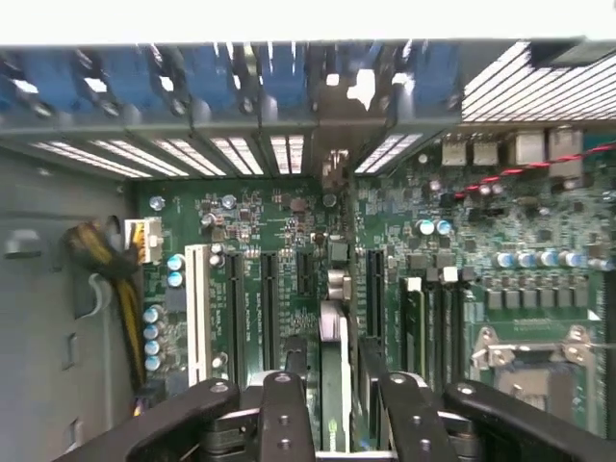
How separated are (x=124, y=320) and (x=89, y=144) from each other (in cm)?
11.3

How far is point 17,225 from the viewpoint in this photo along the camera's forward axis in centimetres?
13.3

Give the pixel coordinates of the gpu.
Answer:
(333,358)

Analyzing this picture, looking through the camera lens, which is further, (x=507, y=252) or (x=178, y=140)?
(x=507, y=252)

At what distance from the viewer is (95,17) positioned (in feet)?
0.233

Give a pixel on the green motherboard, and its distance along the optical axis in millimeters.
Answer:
(538, 231), 224 millimeters

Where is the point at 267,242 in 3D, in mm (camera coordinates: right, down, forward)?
(-23, 4, 221)

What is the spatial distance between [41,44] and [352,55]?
0.073 meters

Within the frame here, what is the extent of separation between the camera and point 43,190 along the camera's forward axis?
147 mm

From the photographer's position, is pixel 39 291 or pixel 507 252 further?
pixel 507 252

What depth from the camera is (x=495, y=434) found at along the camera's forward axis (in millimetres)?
87

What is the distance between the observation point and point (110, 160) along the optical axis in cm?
15.6

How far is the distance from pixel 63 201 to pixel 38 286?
0.037 meters

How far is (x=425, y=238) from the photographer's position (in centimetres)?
22.3

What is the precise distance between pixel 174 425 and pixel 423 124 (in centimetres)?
10.5

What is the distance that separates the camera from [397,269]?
0.731ft

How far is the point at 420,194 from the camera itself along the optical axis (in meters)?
0.223

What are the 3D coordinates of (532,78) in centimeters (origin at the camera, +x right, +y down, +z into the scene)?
(7.7, -5.4, 12.8)
